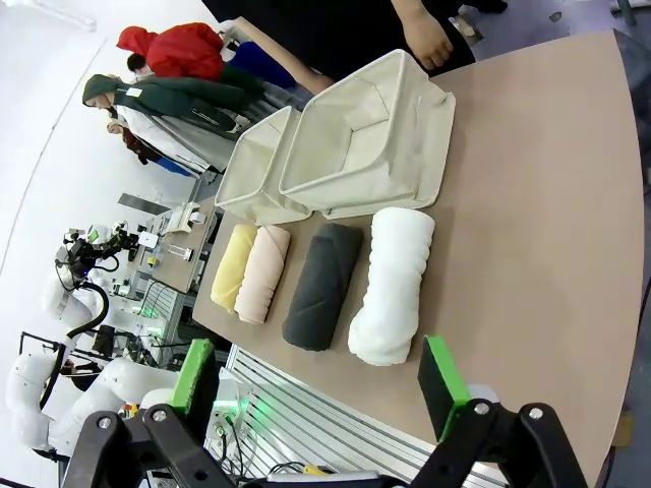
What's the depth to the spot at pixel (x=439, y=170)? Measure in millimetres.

533

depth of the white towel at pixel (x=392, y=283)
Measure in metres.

0.457

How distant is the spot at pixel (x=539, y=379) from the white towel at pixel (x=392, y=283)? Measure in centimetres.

21.5

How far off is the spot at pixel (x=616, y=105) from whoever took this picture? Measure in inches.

13.0

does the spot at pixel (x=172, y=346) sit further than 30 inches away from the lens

Yep.

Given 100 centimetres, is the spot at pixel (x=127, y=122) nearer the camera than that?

Nope.

